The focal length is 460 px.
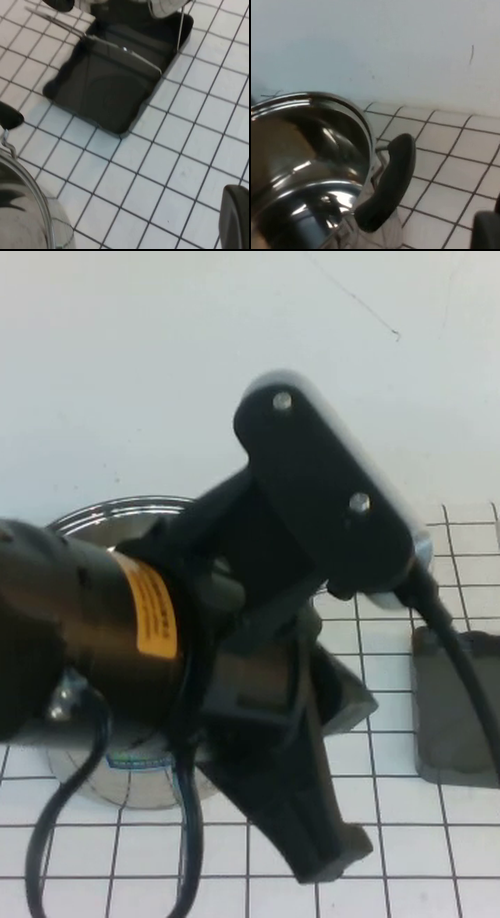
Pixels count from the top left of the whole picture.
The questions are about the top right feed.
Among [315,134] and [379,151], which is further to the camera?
[315,134]

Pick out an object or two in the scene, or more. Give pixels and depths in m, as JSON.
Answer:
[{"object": "open steel pot", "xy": [259, 187], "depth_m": 0.518}]

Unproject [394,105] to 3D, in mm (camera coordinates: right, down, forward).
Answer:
(26, -26, 625)

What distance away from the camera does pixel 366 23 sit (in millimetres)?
545

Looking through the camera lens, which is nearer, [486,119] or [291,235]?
[291,235]

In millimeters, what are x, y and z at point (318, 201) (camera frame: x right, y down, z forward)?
(-65, 88, 519)

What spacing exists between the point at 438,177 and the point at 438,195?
2.5cm

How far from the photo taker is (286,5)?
597 millimetres

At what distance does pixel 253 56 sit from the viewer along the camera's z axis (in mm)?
731

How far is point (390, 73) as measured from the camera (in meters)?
0.59

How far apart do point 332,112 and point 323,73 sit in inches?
8.26

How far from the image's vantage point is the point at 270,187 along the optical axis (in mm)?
524

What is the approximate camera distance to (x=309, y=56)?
0.65 meters

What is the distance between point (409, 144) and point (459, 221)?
16.0 centimetres

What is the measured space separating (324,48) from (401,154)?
333mm

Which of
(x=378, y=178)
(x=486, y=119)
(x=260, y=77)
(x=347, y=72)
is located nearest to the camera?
(x=378, y=178)

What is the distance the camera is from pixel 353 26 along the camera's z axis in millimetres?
560

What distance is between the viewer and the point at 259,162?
1.676ft
